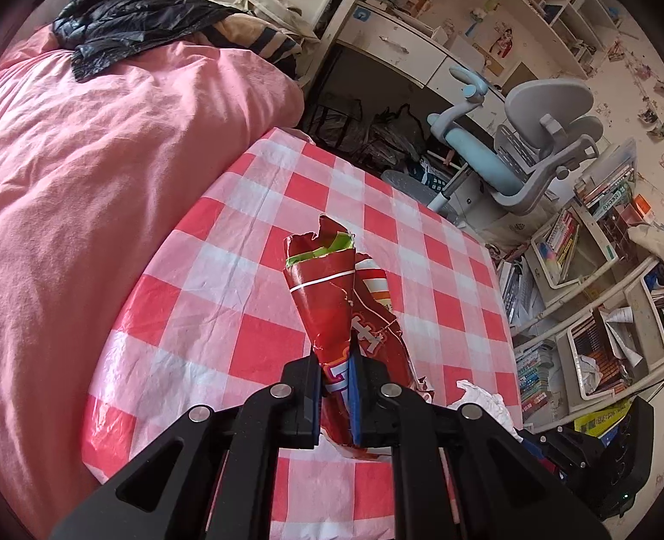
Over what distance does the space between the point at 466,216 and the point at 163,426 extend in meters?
1.258

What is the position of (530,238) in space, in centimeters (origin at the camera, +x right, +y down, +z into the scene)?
(80.9, -13.1, 85.1)

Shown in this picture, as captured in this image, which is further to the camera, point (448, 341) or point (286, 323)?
point (448, 341)

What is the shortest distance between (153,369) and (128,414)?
0.040 metres

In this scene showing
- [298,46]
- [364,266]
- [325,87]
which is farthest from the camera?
[325,87]

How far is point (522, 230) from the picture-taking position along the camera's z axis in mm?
851

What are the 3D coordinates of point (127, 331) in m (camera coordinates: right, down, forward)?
(-0.151, 0.045, 0.149)

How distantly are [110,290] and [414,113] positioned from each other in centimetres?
169.6

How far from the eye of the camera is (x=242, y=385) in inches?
6.88

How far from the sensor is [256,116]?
367 millimetres

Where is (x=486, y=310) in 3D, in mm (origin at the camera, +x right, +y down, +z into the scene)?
(253, 65, 377)

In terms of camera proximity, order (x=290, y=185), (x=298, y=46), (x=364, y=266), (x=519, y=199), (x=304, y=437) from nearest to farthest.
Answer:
(x=304, y=437) < (x=364, y=266) < (x=290, y=185) < (x=298, y=46) < (x=519, y=199)

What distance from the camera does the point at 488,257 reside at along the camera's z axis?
0.480 metres

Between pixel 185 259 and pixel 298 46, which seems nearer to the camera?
pixel 185 259

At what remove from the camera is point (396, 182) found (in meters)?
1.035

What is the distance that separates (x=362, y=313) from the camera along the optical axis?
133 millimetres

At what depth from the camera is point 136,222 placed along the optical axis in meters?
0.184

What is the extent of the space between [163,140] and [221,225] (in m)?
0.121

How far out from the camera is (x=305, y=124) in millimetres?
1210

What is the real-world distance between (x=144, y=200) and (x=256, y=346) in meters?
0.170

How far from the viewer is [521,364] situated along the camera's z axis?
28.65 inches

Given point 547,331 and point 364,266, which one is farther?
point 547,331
